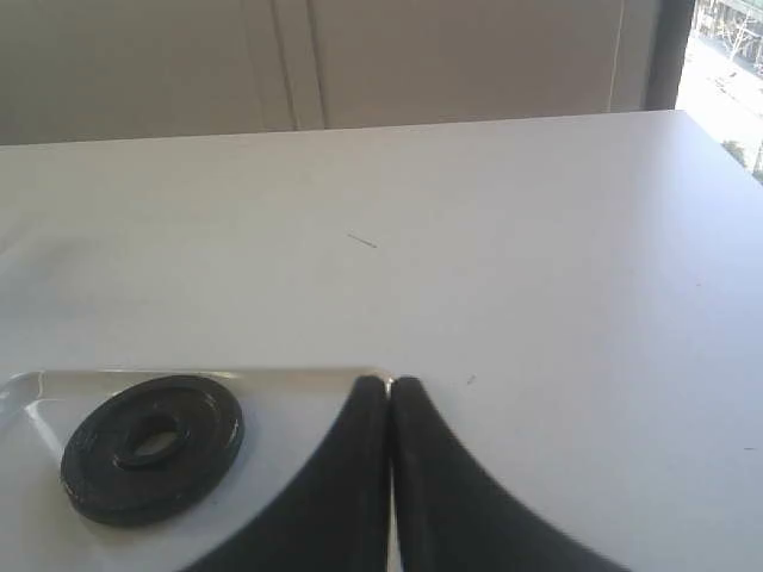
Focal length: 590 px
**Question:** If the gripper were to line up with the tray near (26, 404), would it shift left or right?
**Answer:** Easy: left.

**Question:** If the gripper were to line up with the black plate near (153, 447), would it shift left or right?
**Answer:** Easy: left.

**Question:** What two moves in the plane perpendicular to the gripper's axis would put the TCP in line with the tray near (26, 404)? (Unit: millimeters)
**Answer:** Move 210 mm left and 131 mm down.

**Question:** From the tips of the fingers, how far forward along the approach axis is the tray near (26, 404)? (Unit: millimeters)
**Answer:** Still 202 mm.

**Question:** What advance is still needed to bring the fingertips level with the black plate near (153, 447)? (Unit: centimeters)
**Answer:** 16.9 cm from the fingertips.

